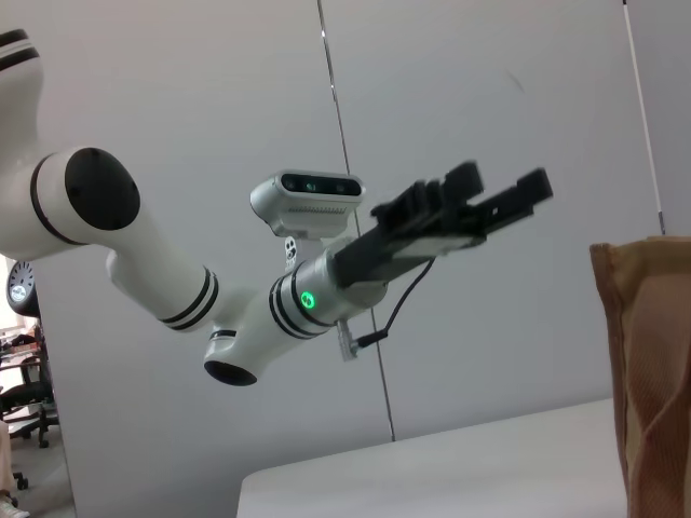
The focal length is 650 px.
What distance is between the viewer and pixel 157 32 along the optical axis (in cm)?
79.9

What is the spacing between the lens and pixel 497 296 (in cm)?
85.1

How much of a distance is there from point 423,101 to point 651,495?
24.88 inches

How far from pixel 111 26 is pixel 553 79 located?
1.829 ft

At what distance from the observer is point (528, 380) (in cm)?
85.3

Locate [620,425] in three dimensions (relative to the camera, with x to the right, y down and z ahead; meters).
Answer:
(0.139, 0.086, 0.343)

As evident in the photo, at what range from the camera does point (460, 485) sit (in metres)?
0.634

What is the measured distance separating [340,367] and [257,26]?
1.437 ft

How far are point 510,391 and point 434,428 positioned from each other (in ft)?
0.362

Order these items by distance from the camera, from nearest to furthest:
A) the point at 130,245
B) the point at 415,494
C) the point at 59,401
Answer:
the point at 130,245
the point at 415,494
the point at 59,401

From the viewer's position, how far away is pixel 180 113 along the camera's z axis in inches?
31.56

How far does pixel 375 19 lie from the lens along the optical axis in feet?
2.740

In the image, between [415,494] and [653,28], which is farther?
[653,28]

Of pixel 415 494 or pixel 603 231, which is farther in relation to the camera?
pixel 603 231

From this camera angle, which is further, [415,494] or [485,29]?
[485,29]

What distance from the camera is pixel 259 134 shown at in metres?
0.814

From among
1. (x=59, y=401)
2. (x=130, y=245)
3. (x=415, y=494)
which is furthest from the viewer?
(x=59, y=401)

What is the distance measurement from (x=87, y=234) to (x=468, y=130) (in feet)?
1.785

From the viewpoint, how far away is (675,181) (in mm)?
865

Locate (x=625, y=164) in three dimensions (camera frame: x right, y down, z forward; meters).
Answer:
(0.361, -0.127, 0.874)

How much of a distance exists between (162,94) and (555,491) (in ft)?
2.021

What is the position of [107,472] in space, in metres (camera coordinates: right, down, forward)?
(-0.291, 0.251, 0.782)

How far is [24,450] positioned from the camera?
3726 millimetres
